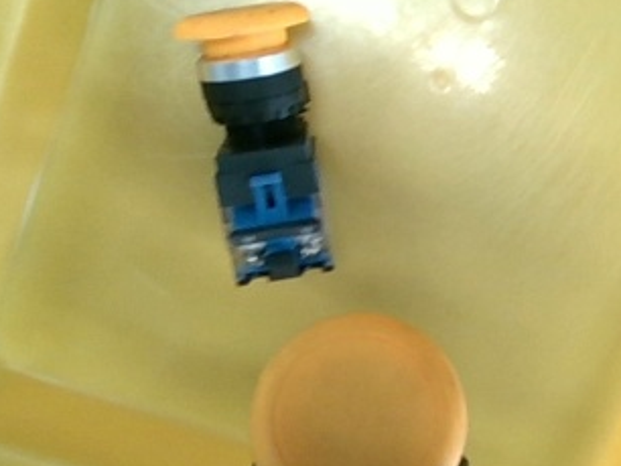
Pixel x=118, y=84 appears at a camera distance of 25 cm.
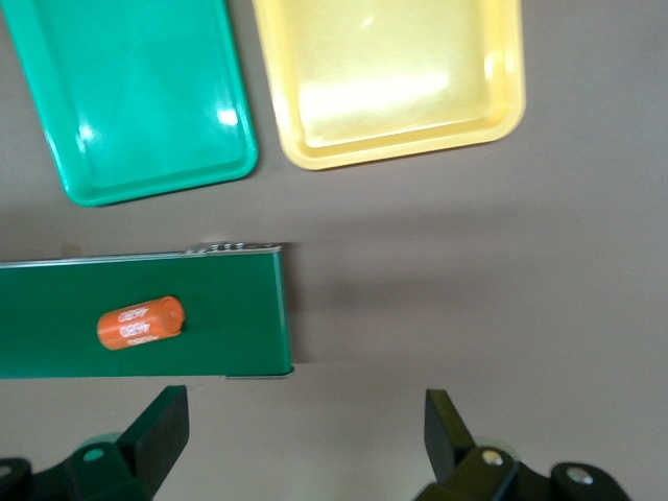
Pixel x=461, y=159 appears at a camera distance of 46 cm.
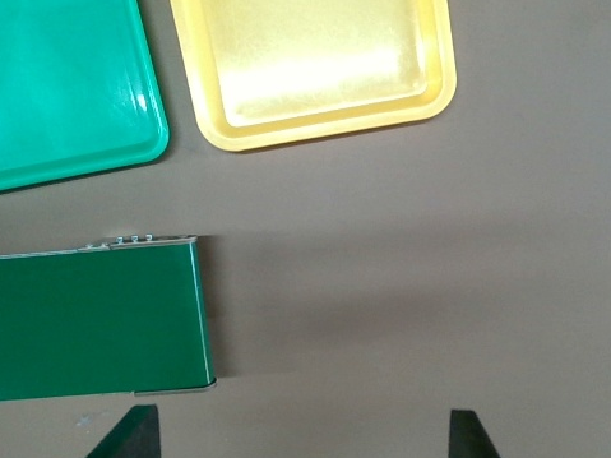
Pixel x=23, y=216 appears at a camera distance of 56 cm.
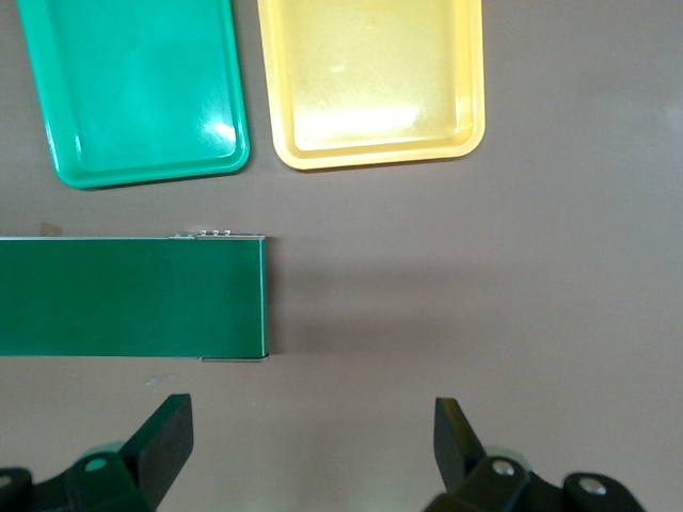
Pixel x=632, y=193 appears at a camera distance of 55 cm.
